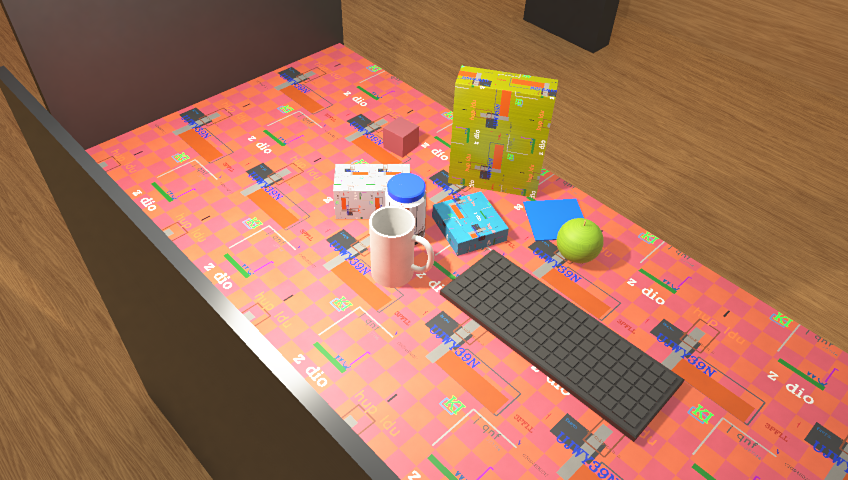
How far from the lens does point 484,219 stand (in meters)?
1.155

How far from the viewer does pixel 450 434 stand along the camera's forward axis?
0.905m

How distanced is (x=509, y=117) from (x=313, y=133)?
431mm

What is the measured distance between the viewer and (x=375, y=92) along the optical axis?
1473 mm

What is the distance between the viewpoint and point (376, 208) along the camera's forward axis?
1.174m

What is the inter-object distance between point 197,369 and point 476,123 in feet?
2.004

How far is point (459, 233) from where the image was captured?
1.129 meters

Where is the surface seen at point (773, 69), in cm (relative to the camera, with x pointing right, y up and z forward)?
(161.5, 78.8, 312.4)

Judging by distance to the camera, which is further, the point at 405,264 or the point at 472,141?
the point at 472,141

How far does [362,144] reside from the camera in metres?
1.342

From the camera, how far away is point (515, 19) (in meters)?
3.415

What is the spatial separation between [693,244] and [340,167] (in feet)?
5.140

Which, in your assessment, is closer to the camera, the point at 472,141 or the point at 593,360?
the point at 593,360

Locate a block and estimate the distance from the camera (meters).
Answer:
[401,136], 1.282 meters

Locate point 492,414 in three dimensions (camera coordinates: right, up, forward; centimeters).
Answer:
(9.4, -23.9, 92.8)

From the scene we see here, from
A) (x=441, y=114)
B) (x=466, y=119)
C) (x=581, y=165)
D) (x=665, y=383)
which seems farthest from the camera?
(x=581, y=165)

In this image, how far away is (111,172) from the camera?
1.260 meters

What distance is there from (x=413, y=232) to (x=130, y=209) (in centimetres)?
39.7

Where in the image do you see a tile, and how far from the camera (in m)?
[550, 216], 1.207 m
